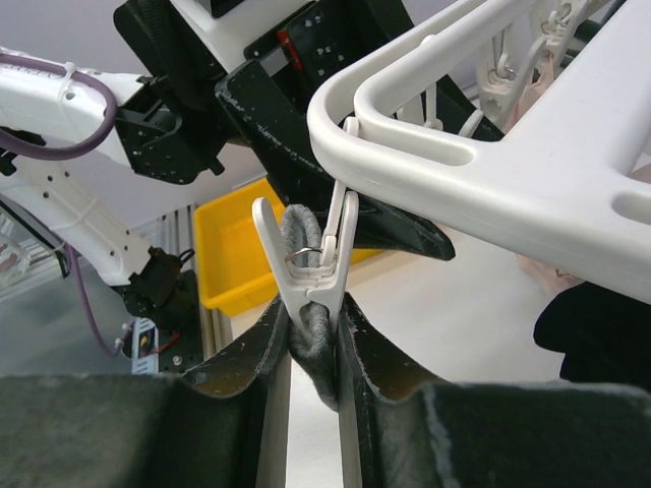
In this image, the depth of the white peg at (305,272) is roughly 116mm.
The point at (327,313) is at a depth of 116mm.
The distance separating the white peg at (305,272) and the point at (289,60) is roughly 119mm.
